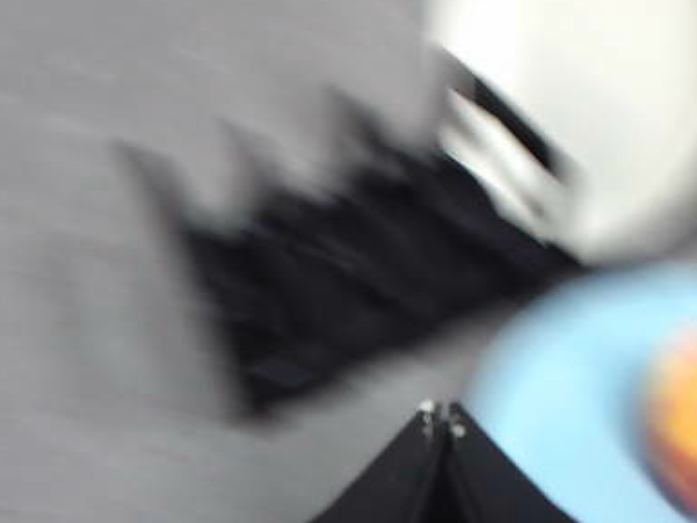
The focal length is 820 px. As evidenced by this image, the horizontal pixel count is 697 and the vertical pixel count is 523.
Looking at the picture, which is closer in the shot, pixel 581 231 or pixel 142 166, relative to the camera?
pixel 581 231

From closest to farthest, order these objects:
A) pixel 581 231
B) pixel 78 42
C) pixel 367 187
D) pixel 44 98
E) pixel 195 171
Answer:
pixel 581 231
pixel 367 187
pixel 195 171
pixel 44 98
pixel 78 42

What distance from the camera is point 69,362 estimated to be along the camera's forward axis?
16.25 inches

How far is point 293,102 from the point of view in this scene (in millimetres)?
553

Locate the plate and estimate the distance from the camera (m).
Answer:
(574,371), 0.367 m

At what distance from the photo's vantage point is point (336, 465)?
1.169 feet

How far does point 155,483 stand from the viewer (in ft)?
1.184

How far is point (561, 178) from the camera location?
0.376 m

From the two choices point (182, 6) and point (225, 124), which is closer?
point (225, 124)

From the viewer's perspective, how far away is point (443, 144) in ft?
1.505

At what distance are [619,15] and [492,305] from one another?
0.153 metres

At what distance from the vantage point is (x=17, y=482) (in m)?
0.369

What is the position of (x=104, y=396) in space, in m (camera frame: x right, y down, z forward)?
(-0.111, 0.062, 0.396)

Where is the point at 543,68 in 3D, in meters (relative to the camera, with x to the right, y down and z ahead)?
(0.103, -0.103, 0.429)

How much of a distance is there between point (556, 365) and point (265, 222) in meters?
0.170

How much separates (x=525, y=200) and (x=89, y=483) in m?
0.241

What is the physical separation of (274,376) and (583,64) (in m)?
0.217

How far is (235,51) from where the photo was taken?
60.4 centimetres
